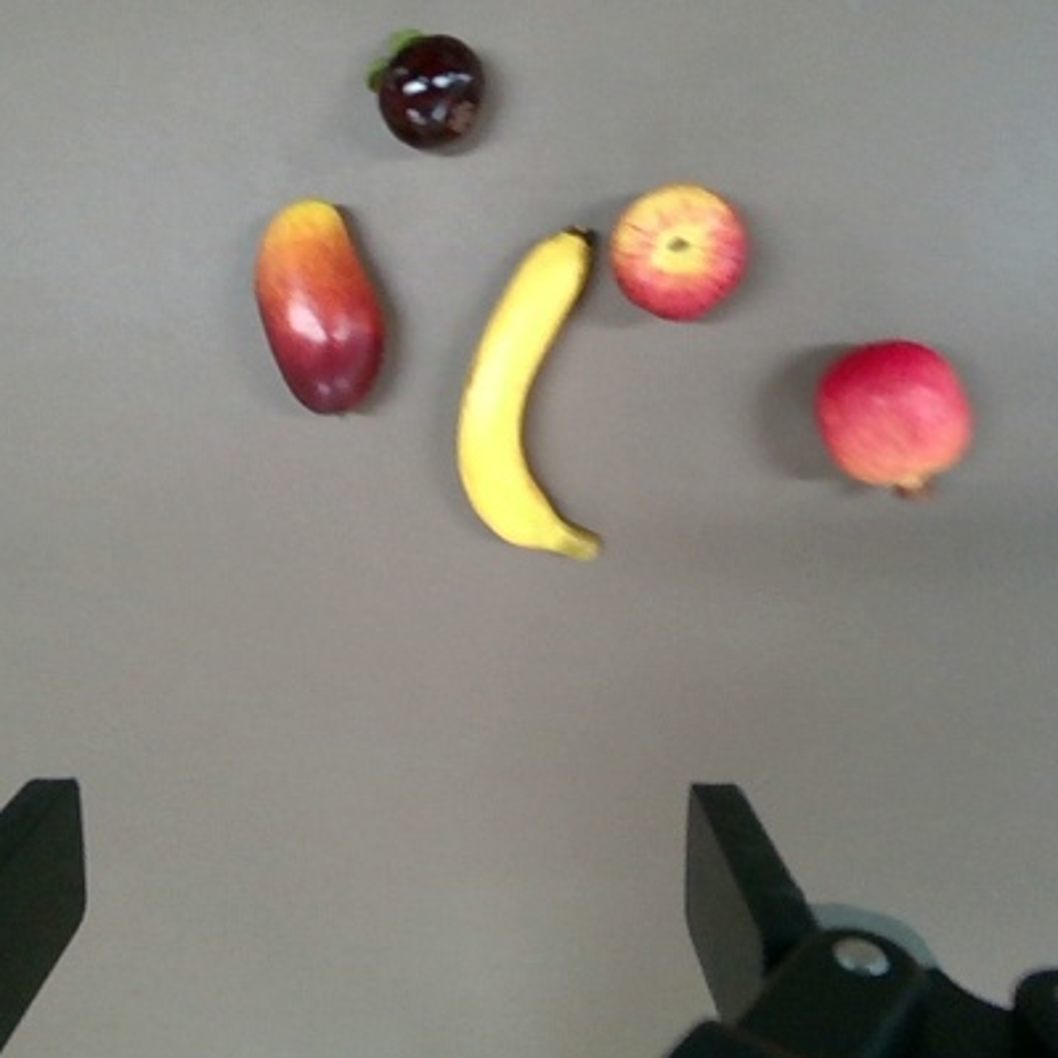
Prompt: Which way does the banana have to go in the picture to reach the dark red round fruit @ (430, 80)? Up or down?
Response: up

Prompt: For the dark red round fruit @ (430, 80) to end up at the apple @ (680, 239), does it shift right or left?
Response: right

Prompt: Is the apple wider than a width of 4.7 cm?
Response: yes

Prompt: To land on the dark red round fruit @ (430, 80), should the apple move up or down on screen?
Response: up

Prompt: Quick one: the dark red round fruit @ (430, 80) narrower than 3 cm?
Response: no

